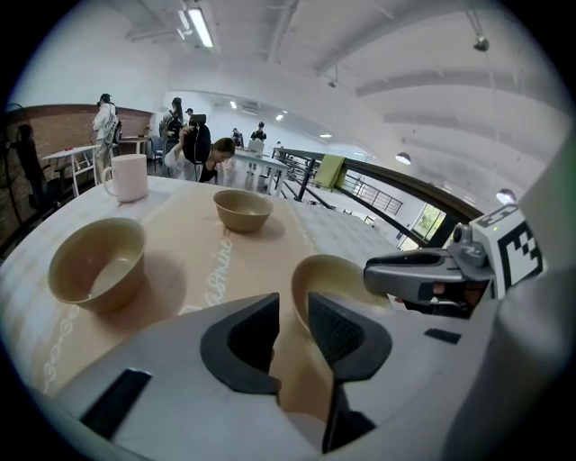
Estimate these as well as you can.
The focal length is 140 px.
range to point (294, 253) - 23.4 centimetres
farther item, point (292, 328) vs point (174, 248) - point (174, 248)
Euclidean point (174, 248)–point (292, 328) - 18.2 centimetres
